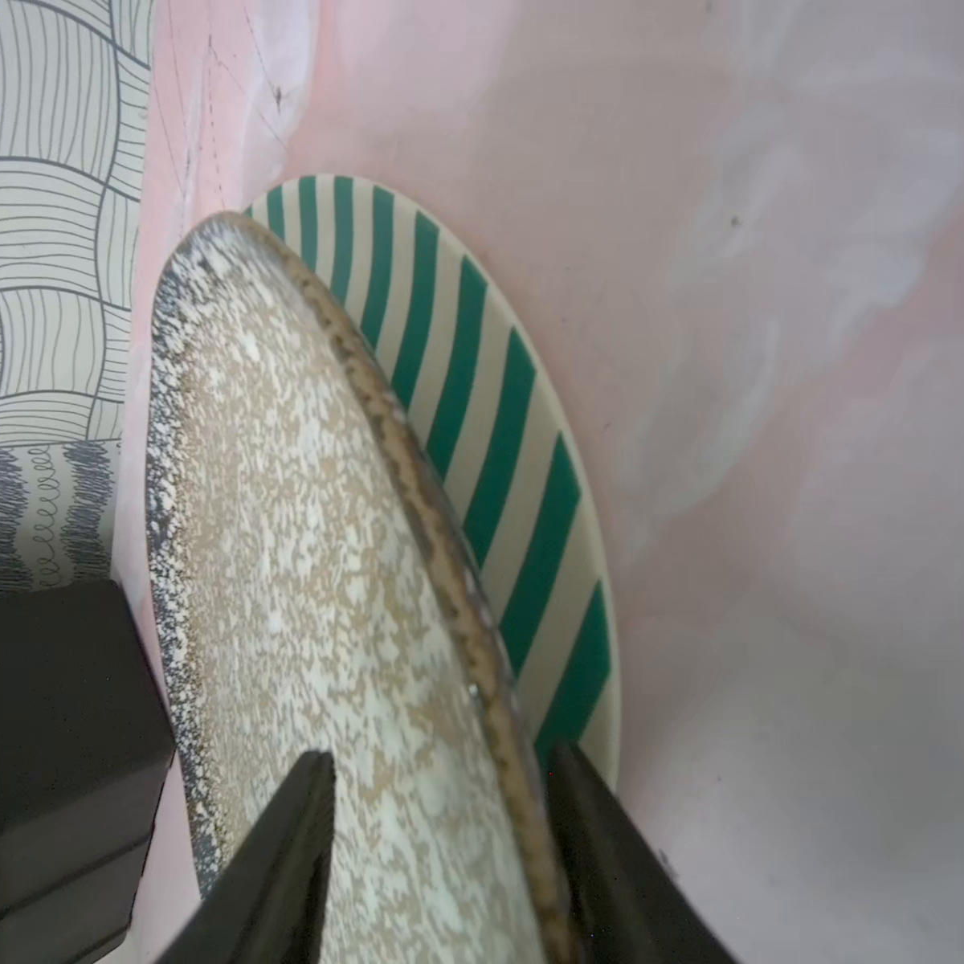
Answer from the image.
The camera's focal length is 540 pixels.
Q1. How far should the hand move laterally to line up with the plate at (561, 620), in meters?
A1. 0.026 meters right

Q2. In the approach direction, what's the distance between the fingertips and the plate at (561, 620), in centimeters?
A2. ~2.5 centimeters

